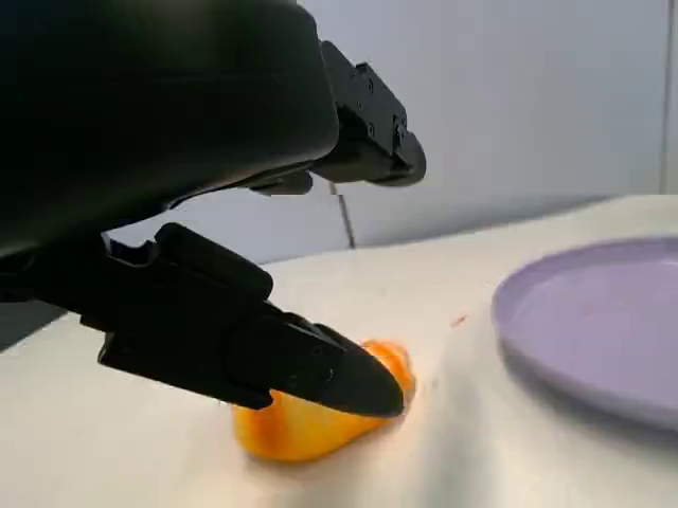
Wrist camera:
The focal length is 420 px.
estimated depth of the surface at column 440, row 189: 50.9 centimeters
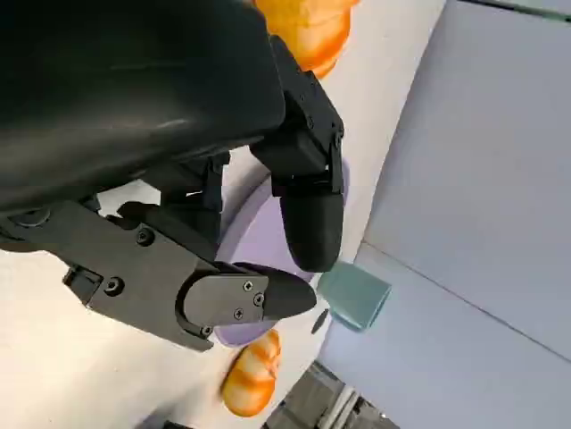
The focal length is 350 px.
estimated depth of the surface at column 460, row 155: 47.5 centimeters
